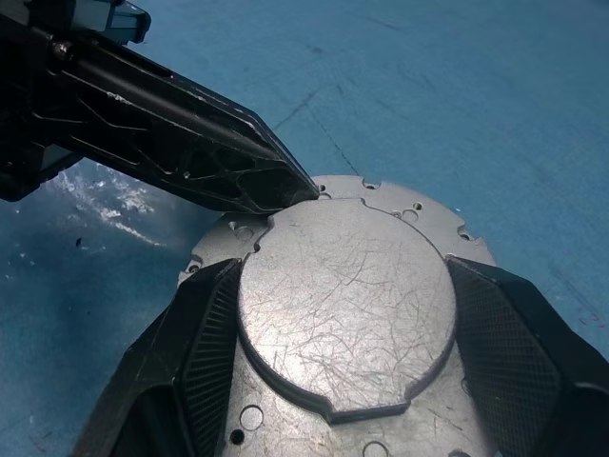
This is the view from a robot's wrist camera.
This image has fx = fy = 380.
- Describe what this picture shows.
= A scratched, round silver metal part sits between black gripper fingers, with a black mechanical arm reaching in from the upper left over a blue surface.
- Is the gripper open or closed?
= It is partly open, with its fingers on either side of a round metal part.
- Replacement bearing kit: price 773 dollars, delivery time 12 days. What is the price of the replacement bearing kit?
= 773 dollars
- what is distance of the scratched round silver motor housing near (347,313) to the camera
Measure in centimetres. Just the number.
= 9.1
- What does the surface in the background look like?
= It is a blue surface with scratches and scuff marks.
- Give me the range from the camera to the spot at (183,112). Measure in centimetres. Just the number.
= 9.2
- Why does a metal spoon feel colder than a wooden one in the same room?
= Metal conducts heat away from your hand faster than wood does.
